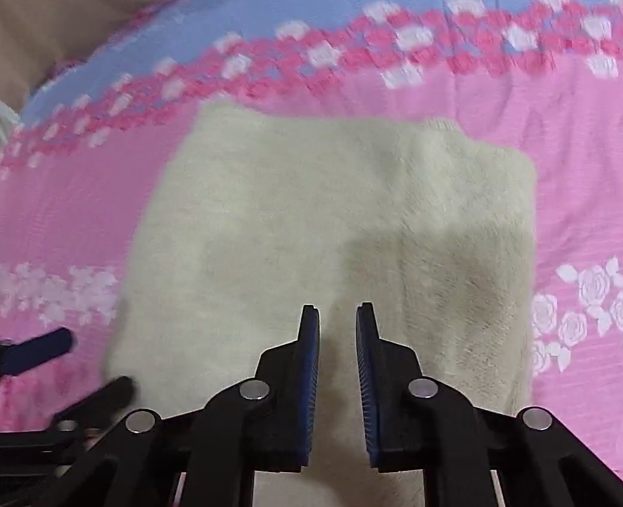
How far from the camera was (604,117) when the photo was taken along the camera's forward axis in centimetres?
20.8

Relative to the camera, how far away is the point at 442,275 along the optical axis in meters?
0.14

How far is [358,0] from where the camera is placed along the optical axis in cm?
35.3

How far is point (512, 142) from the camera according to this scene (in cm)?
23.1

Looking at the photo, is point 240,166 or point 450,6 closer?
point 240,166

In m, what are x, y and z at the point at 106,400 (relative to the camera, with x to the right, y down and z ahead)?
(-0.103, 0.075, 0.156)

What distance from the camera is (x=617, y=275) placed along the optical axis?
17.1 cm

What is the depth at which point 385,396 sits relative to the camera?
7.4 centimetres

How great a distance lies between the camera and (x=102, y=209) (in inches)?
13.99

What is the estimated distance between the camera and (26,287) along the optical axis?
364mm

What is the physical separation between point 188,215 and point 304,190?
2.58 inches

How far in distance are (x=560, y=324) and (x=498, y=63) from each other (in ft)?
0.73

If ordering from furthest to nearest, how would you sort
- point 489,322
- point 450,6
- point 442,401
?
point 450,6 > point 489,322 > point 442,401

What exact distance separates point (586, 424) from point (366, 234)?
168 millimetres

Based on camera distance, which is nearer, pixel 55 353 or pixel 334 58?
pixel 55 353

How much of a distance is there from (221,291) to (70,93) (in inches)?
24.95

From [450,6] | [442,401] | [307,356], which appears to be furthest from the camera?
[450,6]

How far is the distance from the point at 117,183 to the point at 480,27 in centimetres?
40.9

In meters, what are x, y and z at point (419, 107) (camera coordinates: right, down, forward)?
(0.085, -0.115, 0.270)

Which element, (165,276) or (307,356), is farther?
(165,276)

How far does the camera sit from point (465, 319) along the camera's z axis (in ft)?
0.44

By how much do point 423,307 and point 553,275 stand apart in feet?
0.36

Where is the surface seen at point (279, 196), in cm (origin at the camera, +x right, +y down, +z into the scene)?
(-1.6, -2.9, 18.8)
